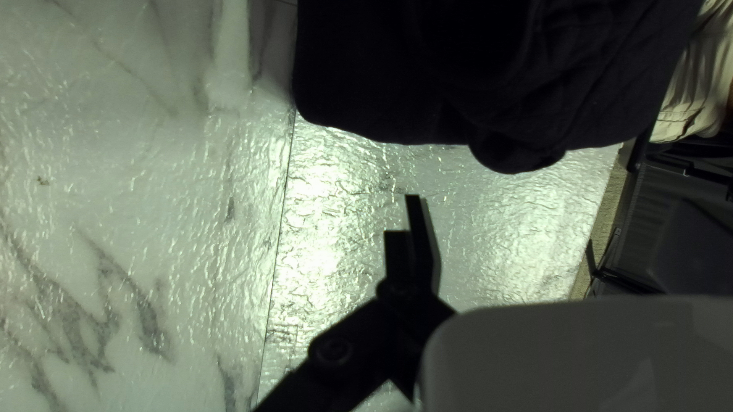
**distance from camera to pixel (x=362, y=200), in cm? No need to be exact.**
Around 26 cm.

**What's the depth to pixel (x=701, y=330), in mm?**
Around 70 mm.

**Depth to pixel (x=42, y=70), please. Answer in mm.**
Around 167 mm.

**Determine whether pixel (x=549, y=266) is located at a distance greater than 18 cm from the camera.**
Yes.

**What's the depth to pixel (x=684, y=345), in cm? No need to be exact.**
Around 7 cm.

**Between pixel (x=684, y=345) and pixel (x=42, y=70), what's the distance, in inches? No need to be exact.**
Around 9 in.

